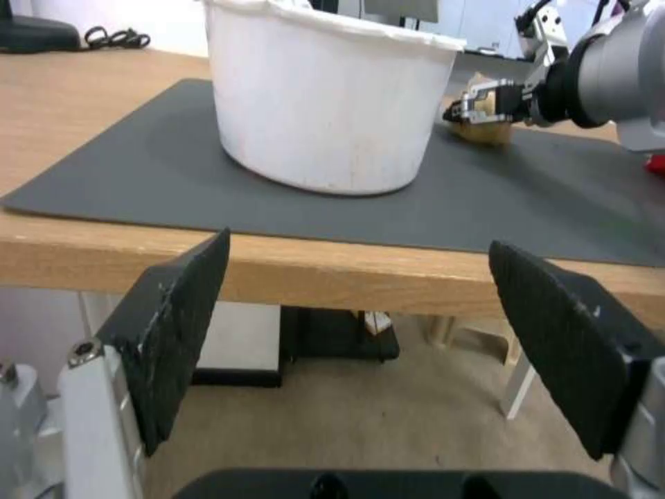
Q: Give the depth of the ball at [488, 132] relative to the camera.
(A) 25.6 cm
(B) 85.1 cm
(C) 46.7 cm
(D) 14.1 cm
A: (C)
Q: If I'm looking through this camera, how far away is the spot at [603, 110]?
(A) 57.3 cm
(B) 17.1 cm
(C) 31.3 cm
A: (C)
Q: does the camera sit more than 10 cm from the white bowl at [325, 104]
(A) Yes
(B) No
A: (A)
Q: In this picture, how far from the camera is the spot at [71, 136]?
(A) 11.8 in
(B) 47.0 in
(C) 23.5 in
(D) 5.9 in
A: (A)
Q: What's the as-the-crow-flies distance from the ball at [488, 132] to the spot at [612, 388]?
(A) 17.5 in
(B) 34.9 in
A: (A)
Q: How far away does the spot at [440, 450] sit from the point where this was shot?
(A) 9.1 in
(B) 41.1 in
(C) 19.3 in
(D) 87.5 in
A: (B)
